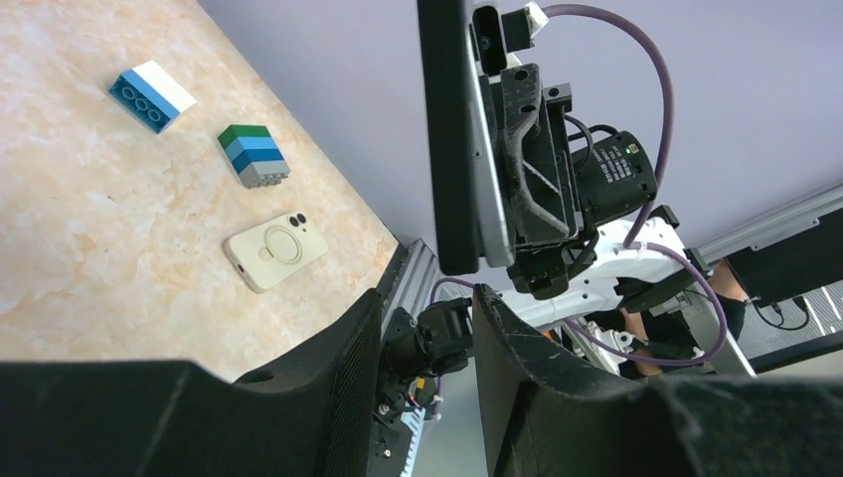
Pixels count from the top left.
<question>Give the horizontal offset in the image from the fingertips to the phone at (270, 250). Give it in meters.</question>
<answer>0.198 m left or so.</answer>
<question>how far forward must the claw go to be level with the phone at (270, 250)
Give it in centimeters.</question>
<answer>About 25.3 cm.</answer>
